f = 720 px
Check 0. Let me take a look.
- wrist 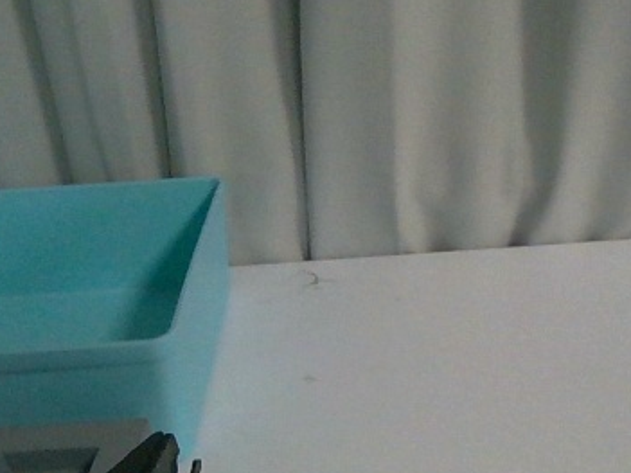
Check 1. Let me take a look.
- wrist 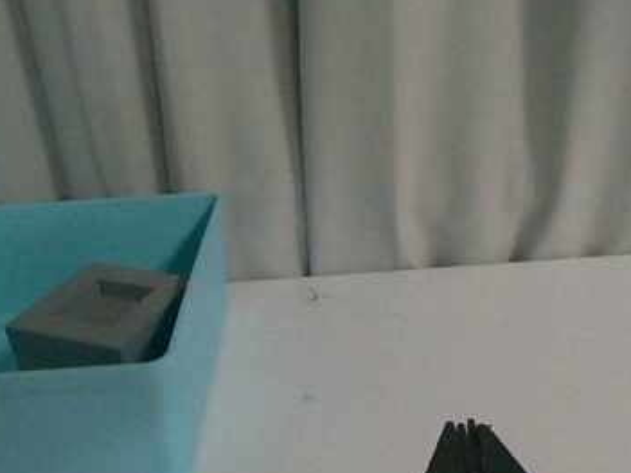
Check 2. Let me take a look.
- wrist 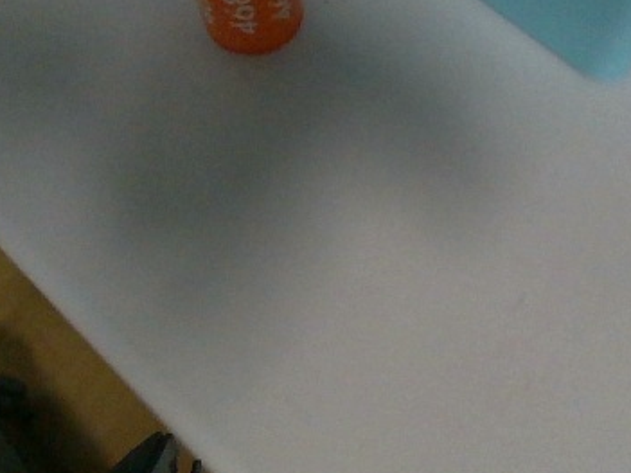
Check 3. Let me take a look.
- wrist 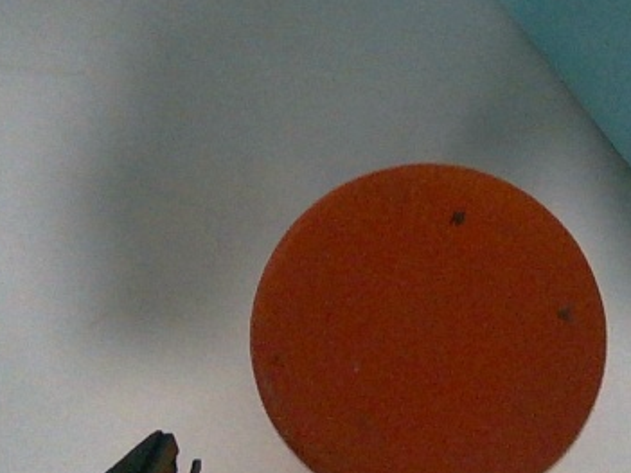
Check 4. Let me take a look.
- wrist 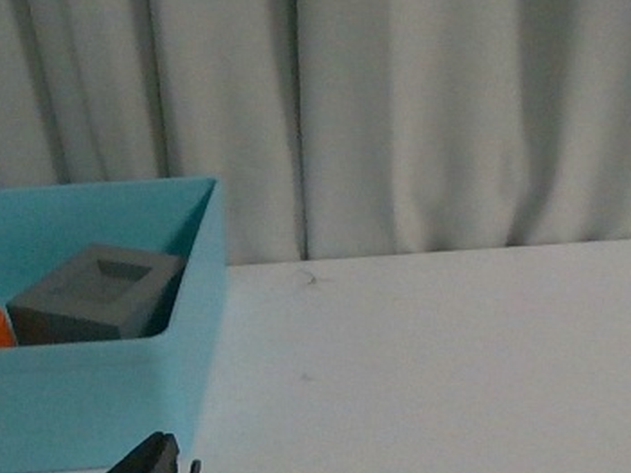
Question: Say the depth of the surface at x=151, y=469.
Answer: 9.0 centimeters

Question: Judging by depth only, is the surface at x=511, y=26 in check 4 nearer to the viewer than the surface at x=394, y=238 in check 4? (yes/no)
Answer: Yes

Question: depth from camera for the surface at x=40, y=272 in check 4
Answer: 65.0 centimeters

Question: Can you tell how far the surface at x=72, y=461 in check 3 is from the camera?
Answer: 16.3 centimeters

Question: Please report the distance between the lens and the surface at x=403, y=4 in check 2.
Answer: 34.4 centimeters

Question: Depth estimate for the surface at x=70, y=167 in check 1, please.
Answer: 62.0 centimeters

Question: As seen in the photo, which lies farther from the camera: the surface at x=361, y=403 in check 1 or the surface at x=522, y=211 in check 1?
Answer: The surface at x=522, y=211 in check 1

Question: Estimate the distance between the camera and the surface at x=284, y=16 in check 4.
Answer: 57.4 centimeters

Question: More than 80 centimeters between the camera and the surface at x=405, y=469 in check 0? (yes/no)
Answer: No

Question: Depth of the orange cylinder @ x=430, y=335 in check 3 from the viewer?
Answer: 8.4 centimeters

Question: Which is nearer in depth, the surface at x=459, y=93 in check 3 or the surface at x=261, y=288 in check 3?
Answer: The surface at x=261, y=288 in check 3

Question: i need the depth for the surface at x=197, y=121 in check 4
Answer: 60.5 centimeters

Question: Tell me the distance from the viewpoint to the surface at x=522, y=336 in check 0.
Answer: 55.3 centimeters

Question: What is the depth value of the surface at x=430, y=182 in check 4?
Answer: 64.8 centimeters

